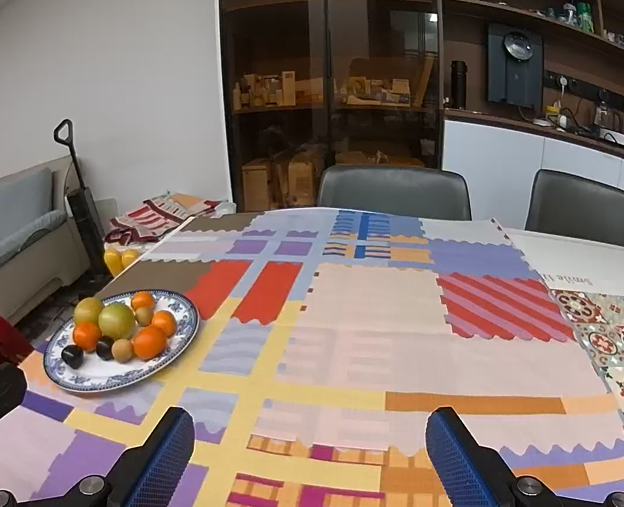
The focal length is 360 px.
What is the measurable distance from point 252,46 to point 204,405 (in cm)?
146.7

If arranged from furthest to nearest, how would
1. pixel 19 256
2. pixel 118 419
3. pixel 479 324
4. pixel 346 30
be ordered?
pixel 19 256
pixel 346 30
pixel 479 324
pixel 118 419

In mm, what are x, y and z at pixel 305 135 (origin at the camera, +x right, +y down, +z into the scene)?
(-26, -491, 1454)

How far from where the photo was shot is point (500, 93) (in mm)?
1359

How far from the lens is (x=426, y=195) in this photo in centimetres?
84.1

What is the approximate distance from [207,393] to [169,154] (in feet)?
5.761

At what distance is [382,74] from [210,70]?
0.833 meters

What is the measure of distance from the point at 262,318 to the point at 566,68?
1.832 m

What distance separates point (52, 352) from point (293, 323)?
1.064 feet

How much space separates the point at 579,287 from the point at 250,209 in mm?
1337

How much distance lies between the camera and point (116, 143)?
1817mm

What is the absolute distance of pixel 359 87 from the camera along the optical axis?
1474 mm

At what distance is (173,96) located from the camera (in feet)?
5.492

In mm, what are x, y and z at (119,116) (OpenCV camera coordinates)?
(-1065, -817, 1747)

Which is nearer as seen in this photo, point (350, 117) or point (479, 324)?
point (479, 324)

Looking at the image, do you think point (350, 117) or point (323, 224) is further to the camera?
point (350, 117)

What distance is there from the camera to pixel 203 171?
5.981 ft

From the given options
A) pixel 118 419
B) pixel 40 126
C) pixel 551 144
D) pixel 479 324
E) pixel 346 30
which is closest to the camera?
pixel 118 419

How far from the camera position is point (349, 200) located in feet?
2.847

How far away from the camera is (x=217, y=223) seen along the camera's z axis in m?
0.818

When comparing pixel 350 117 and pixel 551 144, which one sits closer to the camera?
pixel 551 144

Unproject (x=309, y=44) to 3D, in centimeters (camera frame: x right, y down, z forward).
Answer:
(-1.1, -86.8, 132.3)

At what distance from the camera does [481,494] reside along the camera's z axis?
6.6cm
